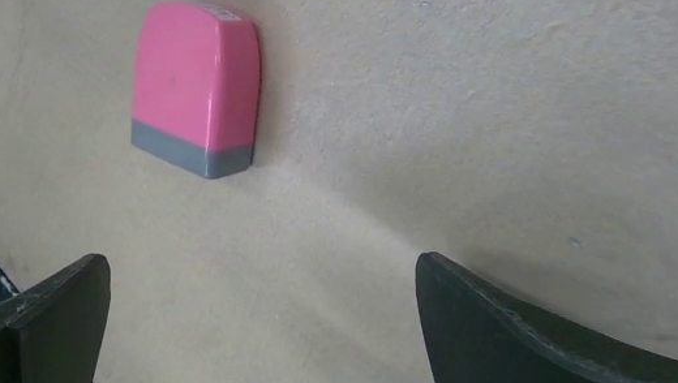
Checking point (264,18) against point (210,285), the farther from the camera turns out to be point (210,285).
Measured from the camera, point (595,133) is 13.8 centimeters away.
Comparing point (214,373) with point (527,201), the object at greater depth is point (214,373).
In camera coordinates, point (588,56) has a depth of 13.5 centimeters.
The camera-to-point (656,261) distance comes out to 13.7 centimeters.
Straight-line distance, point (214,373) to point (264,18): 14.8 centimeters.
